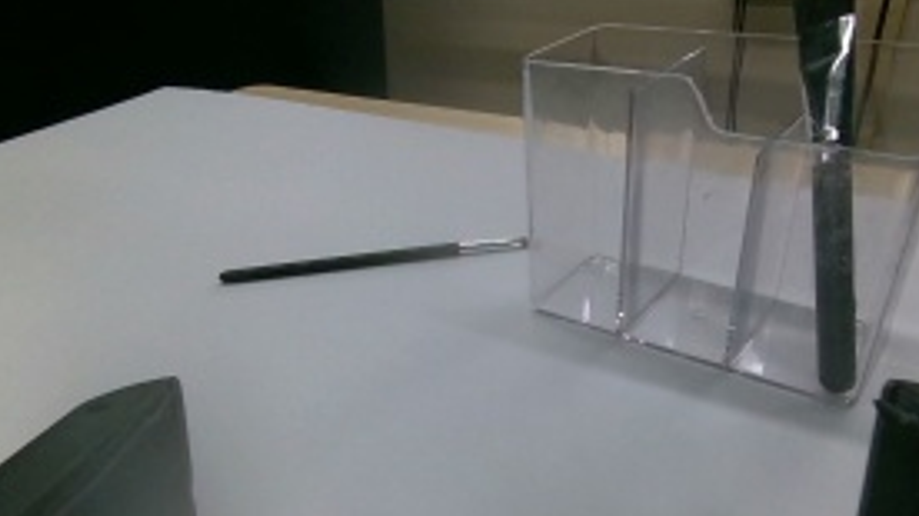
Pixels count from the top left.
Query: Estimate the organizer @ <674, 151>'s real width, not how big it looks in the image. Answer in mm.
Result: Just about 124 mm.
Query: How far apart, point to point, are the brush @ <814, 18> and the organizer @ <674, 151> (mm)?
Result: Close to 66 mm.
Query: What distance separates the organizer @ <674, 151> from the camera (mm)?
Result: Roughly 227 mm from the viewpoint.
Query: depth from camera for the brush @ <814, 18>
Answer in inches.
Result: 9.2 in from the camera.
